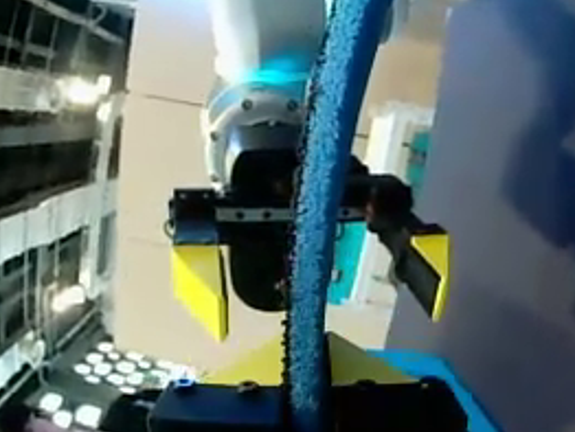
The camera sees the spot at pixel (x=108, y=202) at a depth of 23.9 ft.
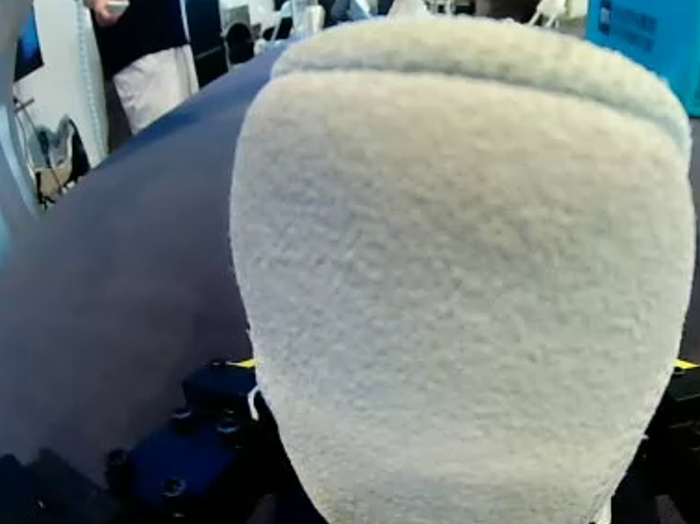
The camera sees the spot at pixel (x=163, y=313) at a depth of 0.6 ft.
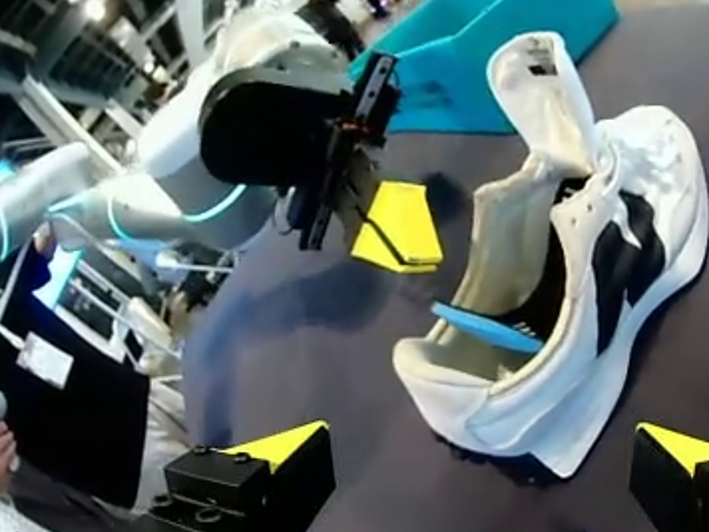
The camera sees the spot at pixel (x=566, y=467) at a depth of 0.6 ft.
